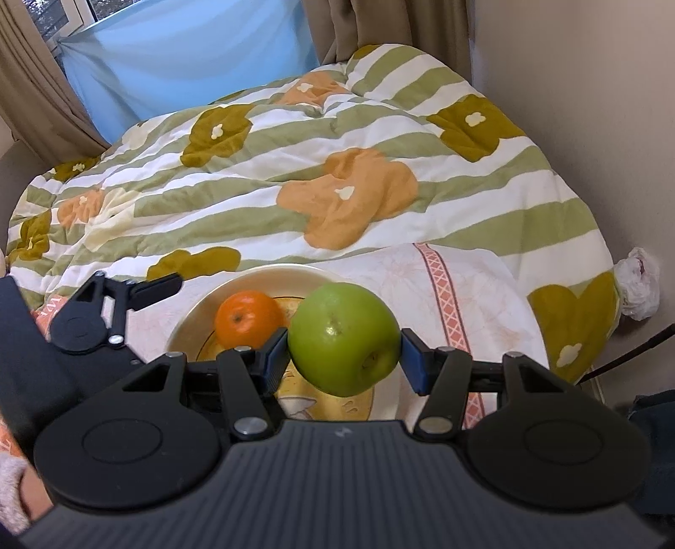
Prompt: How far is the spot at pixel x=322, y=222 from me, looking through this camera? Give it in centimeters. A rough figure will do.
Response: The depth is 59cm.

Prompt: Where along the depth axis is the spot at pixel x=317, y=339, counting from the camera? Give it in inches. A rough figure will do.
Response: About 5in from the camera.

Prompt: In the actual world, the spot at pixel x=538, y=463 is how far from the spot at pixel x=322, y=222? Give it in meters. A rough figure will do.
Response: It's about 0.56m.

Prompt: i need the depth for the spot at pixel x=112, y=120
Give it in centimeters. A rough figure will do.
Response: That's 115cm.

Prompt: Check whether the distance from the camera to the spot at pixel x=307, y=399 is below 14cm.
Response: No.

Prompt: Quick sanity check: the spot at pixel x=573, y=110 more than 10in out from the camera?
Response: Yes.

